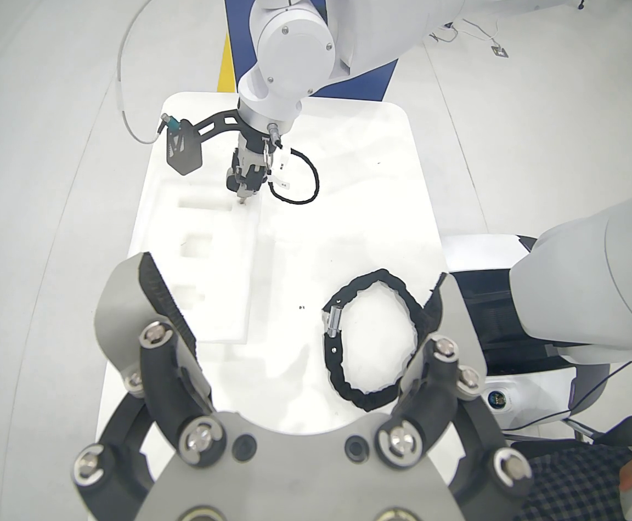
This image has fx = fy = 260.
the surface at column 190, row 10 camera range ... 170.8 cm
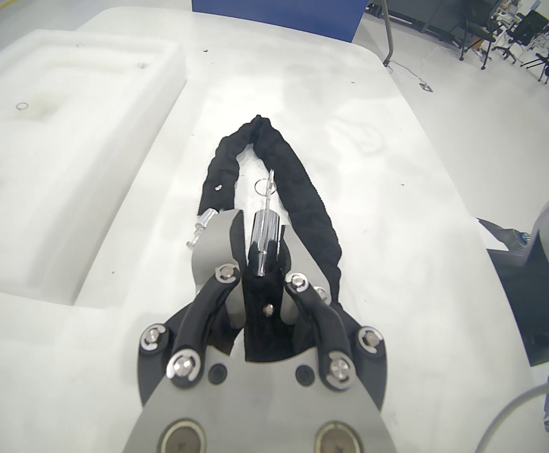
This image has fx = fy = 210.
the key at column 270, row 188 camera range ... 19.3 cm
